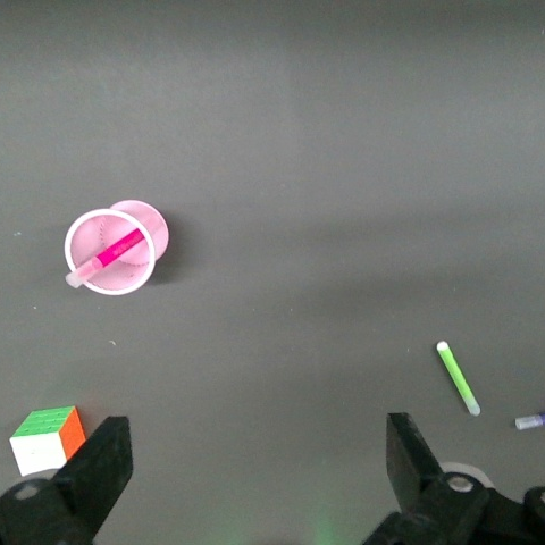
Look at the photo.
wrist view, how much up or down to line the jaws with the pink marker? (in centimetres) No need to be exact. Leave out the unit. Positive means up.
4

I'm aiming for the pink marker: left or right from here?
left

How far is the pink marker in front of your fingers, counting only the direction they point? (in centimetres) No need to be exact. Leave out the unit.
29

